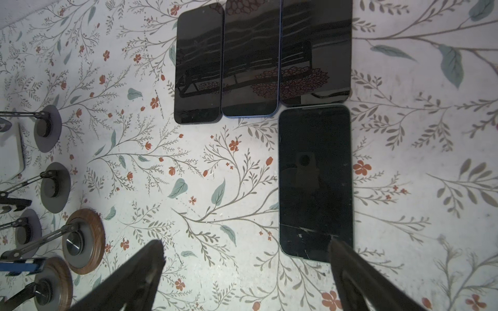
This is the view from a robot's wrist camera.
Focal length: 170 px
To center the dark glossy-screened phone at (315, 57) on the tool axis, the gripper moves 73 mm right and 89 mm up.
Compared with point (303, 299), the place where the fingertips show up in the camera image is higher.
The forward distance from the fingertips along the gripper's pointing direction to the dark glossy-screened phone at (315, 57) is 151 mm.
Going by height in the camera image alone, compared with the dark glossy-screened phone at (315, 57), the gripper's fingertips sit lower.
